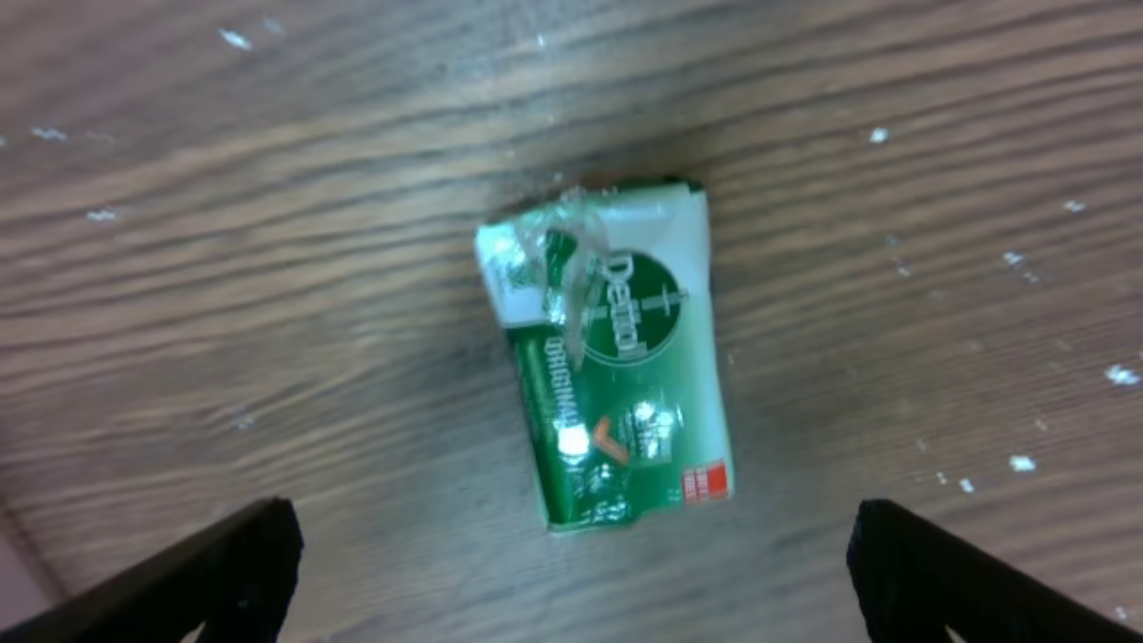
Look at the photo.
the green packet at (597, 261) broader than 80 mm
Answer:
No.
